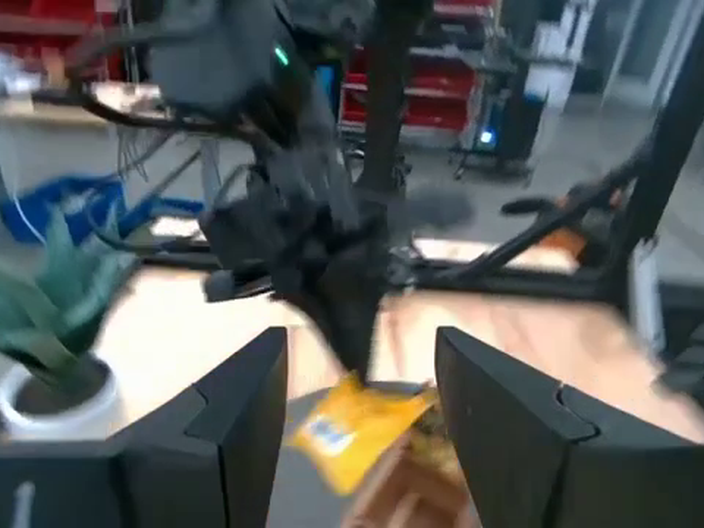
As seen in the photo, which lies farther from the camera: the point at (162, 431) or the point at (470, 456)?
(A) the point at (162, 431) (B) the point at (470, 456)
B
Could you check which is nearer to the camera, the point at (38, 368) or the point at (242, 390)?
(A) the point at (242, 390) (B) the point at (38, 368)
A
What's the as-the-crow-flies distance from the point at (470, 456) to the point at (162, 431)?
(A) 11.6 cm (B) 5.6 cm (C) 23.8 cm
B
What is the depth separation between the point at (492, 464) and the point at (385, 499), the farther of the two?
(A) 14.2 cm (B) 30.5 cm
B
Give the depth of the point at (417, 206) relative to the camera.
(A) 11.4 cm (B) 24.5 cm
B
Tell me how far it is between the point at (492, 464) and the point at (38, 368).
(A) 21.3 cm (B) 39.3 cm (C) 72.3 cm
B
